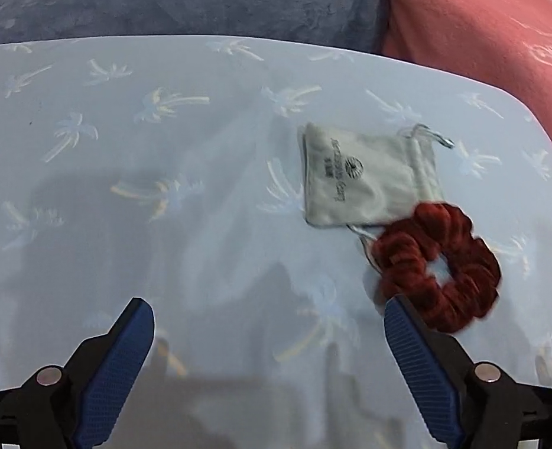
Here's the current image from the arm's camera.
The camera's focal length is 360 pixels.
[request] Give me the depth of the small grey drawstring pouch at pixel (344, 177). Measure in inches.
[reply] Roughly 8.9 inches
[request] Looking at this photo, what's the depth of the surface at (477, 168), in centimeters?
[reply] Roughly 26.6 centimeters
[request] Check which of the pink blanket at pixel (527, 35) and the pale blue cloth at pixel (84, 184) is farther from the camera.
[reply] The pink blanket
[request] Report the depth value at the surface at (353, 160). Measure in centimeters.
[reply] Roughly 23.2 centimeters
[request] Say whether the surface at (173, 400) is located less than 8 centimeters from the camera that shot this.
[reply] No
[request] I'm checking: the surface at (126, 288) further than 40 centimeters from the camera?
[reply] No
